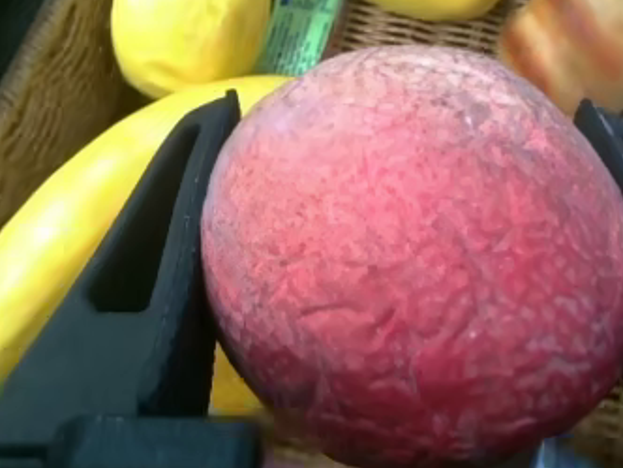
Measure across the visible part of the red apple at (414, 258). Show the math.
Actual span ≈ 6.4 cm
Edge pixels: (216, 322), (620, 192)
Span in pixels = sqrt((620 - 216)^2 + (322 - 192)^2) = 424 px
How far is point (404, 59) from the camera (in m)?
0.10
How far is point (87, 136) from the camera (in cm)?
24.7
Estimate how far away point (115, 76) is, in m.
0.26
